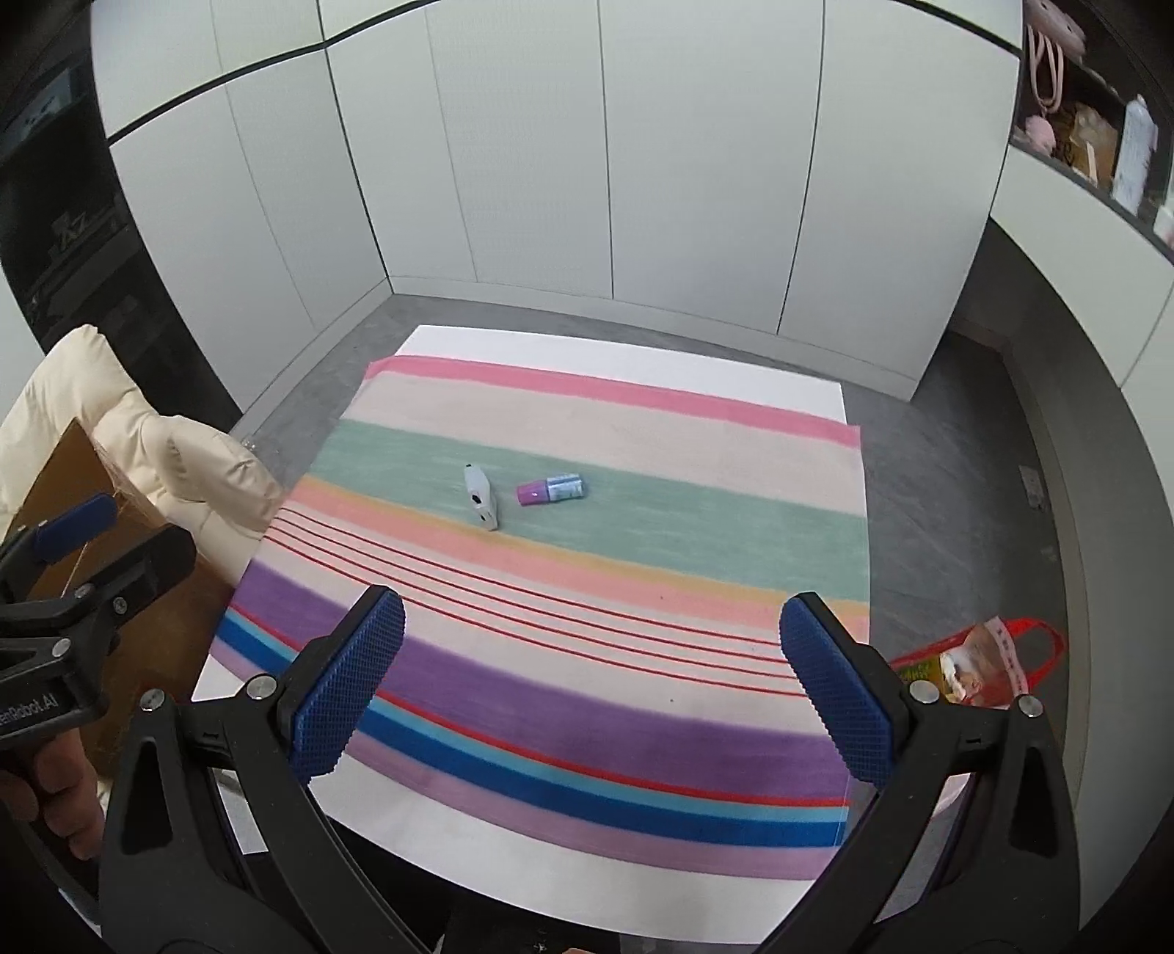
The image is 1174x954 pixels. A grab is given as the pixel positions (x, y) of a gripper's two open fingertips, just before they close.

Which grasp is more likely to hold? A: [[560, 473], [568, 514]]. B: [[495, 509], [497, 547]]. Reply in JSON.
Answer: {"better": "A", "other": "misses"}

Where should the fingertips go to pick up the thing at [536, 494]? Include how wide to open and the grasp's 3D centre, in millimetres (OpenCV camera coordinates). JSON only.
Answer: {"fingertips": [[544, 470], [555, 521]], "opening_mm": 53, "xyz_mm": [-33, 27, 381]}

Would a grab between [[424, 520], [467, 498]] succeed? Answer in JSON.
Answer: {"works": false, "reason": "finger_hits_object"}

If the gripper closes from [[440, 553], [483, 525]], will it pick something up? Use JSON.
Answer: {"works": false, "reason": "finger_hits_object"}

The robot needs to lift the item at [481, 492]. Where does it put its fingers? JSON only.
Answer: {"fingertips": [[464, 511], [506, 493]]}

